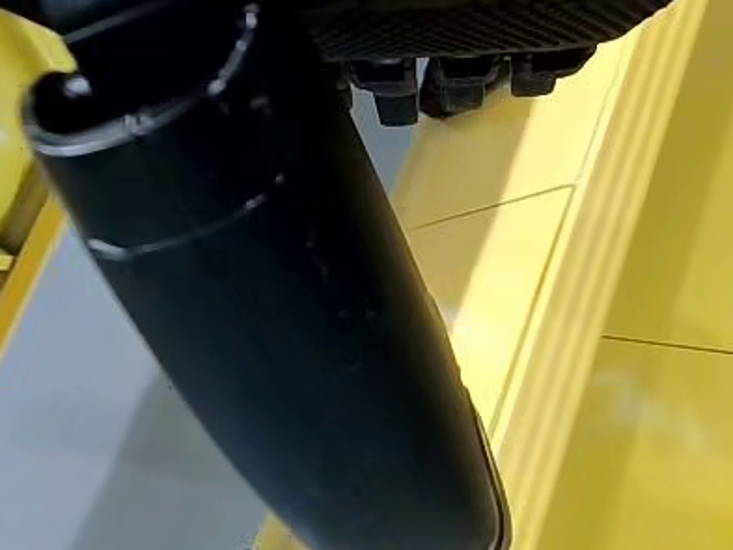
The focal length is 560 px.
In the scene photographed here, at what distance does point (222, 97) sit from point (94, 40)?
0.48 inches

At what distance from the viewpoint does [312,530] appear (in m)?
0.081

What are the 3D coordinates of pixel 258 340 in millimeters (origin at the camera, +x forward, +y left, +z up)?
(62, 12, -7)

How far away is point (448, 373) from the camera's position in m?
0.078

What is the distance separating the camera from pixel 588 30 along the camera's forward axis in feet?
0.228

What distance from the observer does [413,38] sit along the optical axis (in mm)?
75

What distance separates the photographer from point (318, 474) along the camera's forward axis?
0.238 ft

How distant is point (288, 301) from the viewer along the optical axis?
6.1cm

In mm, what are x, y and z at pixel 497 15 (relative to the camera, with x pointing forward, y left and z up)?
(67, -16, 32)

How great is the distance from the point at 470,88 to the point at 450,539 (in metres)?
0.087

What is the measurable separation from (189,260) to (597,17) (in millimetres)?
56

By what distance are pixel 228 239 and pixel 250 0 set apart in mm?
23

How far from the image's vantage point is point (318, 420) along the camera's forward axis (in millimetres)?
68

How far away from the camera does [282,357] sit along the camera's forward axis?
0.208ft

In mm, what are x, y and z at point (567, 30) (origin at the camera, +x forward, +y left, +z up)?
(70, -26, 32)

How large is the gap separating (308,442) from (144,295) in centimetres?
2.6

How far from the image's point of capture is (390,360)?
6.9 centimetres

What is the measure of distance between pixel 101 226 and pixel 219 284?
0.50 inches
